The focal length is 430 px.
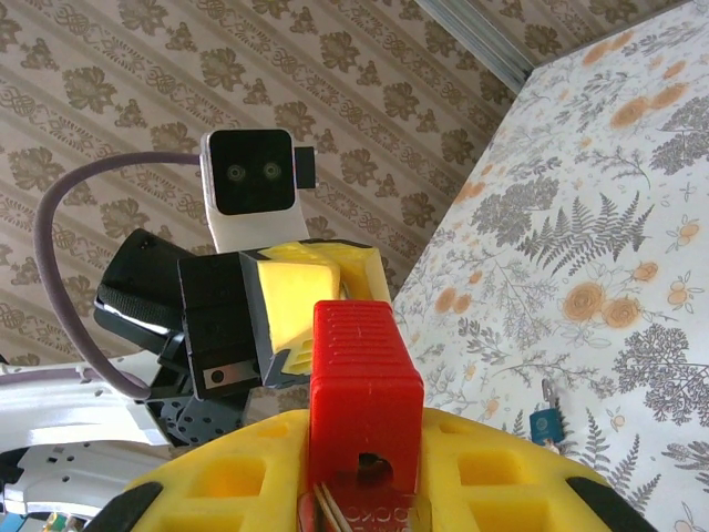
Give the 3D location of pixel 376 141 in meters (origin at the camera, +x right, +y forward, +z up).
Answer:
(0.033, 0.767, 0.220)

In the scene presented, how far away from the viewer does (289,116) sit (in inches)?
28.35

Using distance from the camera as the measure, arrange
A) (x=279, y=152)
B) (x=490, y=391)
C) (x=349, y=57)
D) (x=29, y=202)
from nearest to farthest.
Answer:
1. (x=279, y=152)
2. (x=490, y=391)
3. (x=29, y=202)
4. (x=349, y=57)

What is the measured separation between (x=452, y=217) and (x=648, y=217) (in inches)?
13.42

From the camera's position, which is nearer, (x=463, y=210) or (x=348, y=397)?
(x=348, y=397)

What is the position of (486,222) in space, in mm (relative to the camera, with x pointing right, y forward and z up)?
(181, 607, 61)

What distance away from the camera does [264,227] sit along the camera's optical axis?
8.57 inches

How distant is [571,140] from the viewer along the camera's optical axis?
54.1 centimetres

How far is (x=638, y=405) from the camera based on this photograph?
30.4cm

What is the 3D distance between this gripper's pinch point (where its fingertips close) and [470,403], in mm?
385

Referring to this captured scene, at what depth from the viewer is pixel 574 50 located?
0.68m

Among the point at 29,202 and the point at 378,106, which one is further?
the point at 378,106

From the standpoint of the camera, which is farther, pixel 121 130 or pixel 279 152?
pixel 121 130

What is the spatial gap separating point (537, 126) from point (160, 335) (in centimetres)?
58.1

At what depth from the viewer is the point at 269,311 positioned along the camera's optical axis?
157mm

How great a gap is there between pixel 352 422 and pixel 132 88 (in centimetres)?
73.0

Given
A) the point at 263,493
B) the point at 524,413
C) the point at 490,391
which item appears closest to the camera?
the point at 263,493

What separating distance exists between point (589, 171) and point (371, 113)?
39.9 centimetres

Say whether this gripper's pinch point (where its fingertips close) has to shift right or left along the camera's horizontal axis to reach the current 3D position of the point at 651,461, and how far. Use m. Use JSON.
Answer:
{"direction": "right", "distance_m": 0.190}

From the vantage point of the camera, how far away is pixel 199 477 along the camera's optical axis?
0.07 metres

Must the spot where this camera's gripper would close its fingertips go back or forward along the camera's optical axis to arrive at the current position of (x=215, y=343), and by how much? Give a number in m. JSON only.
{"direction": "forward", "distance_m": 0.106}

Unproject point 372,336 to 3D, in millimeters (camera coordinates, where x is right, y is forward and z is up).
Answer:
(3, 93, -15)

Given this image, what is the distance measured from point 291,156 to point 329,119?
557 mm

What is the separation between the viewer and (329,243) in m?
0.20

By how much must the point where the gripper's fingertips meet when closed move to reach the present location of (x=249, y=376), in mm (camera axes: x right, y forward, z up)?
(-53, 116, -18)

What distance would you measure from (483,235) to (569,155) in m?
0.14

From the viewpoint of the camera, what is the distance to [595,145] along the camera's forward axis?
1.626ft
